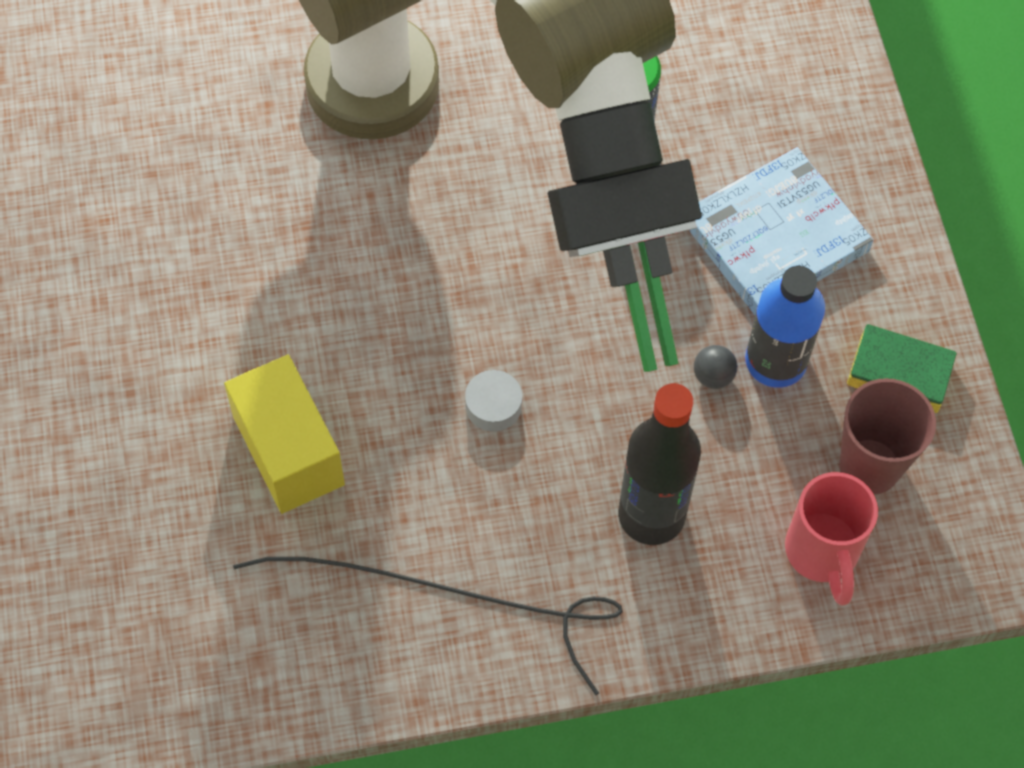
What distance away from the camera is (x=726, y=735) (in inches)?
92.95

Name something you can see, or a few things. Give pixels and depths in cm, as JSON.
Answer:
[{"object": "bottle", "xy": [660, 469], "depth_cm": 158.6}, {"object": "mug", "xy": [834, 519], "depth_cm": 172.9}]

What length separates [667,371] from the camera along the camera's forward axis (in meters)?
1.795

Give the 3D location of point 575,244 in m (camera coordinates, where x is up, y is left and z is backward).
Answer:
(0.110, -0.050, -1.549)

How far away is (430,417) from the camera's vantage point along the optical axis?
69.77 inches

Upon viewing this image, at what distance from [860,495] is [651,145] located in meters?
0.356

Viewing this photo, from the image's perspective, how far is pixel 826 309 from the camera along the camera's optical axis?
1825mm

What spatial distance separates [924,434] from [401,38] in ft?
1.963

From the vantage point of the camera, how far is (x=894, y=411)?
1.716 meters

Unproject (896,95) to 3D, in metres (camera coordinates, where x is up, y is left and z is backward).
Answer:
(0.282, -0.376, -1.929)

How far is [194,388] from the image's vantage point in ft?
5.847

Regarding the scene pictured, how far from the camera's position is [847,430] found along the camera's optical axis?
5.451 feet

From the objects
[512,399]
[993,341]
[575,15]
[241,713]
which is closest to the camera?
[575,15]

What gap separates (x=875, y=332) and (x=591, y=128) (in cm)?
39.6

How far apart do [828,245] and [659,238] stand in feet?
0.998

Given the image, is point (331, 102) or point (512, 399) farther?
point (331, 102)

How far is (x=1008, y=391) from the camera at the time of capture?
256.6 cm

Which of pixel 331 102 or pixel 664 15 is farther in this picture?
pixel 331 102
